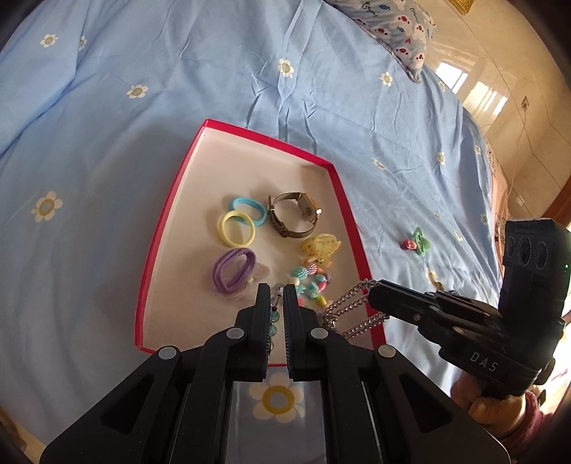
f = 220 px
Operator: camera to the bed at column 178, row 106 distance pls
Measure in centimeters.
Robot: 34.5 cm
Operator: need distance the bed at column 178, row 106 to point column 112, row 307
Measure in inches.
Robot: 14.7 in
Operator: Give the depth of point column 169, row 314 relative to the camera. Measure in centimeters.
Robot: 14.7 cm
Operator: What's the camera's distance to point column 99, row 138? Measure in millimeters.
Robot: 235 mm
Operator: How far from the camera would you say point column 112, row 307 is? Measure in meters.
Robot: 0.140 m
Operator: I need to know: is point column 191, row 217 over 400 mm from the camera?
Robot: No
